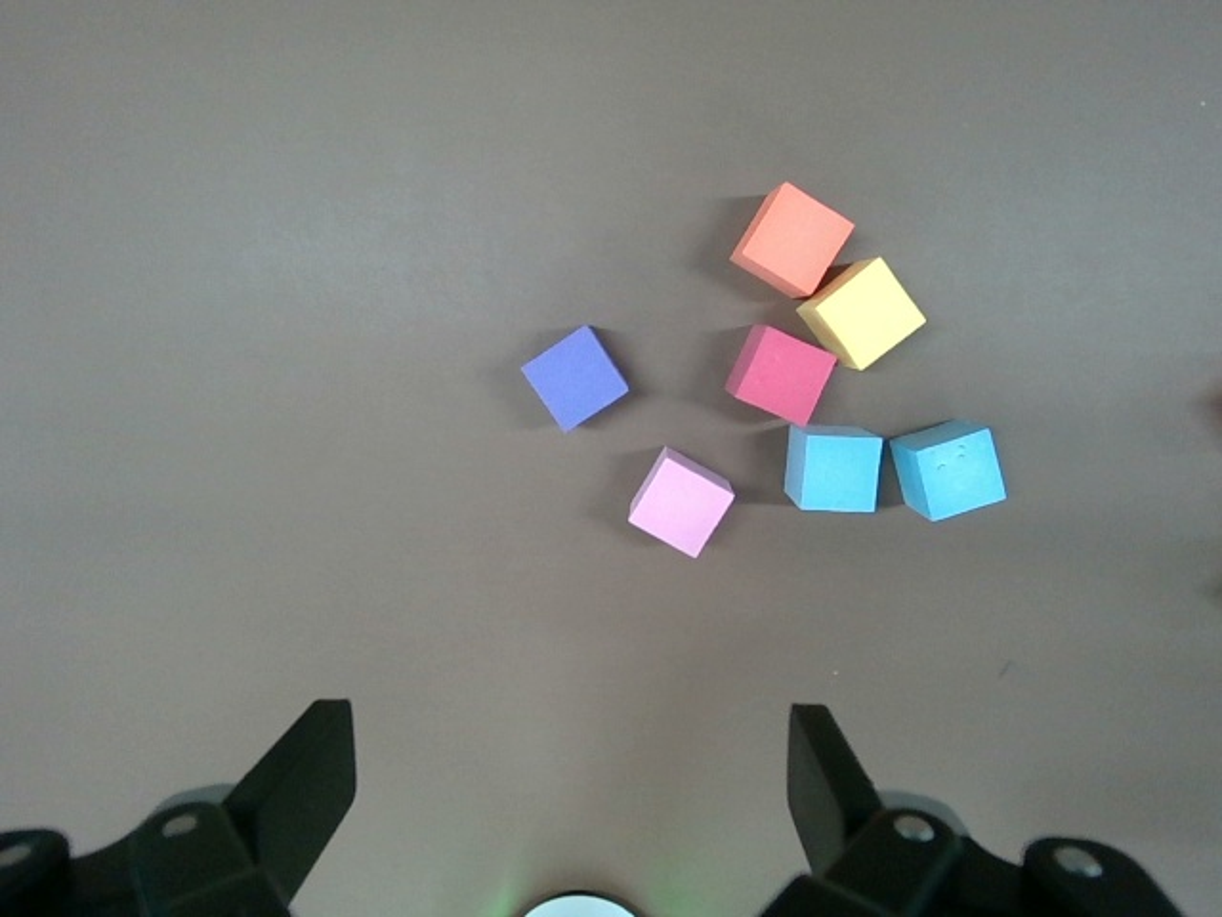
Printing this photo line by line beginning at the top, would the yellow block at (863, 314) start printing earlier than the pink block at (684, 497)? Answer in JSON.
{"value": "yes"}
To reach the light blue block at (948, 467) from the image centre, should the gripper move towards or away from the image's right edge? Answer in JSON.
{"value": "towards"}
From the camera's viewpoint, would 'go right of the light blue block at (948, 467)' be a good hint for finding the pink block at (684, 497)? Answer in JSON.
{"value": "no"}
